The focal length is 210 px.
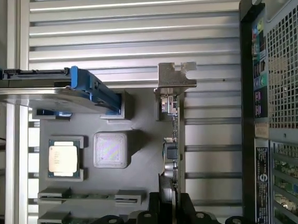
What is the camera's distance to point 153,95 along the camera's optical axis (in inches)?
12.05

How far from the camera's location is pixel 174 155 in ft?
0.441

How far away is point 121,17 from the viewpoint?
326 millimetres

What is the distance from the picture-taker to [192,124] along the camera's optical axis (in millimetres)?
304

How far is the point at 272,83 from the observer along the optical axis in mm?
231

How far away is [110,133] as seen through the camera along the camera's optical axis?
0.165 m

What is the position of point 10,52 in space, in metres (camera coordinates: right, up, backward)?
(-0.223, 0.095, -0.337)

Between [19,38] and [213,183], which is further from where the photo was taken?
[19,38]

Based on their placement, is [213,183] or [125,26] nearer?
[213,183]

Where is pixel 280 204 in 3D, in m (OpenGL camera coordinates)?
(0.169, -0.118, -0.254)

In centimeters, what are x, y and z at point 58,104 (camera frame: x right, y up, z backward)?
(-9.7, 0.8, -22.2)

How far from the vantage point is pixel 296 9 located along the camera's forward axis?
0.611 ft

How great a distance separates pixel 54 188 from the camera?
0.977ft

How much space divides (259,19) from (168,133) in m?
0.189

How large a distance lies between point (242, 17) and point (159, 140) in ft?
0.674

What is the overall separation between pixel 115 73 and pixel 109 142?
17.9 centimetres

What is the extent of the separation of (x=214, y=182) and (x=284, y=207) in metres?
0.089

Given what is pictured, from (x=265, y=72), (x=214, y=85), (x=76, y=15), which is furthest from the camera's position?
(x=76, y=15)

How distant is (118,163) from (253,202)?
21.2 centimetres

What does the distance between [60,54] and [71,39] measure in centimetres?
2.9

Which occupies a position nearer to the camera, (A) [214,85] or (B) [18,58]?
(A) [214,85]

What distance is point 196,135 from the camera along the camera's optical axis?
30.2cm

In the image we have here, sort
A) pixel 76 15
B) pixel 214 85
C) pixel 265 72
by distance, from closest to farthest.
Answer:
pixel 265 72 < pixel 214 85 < pixel 76 15
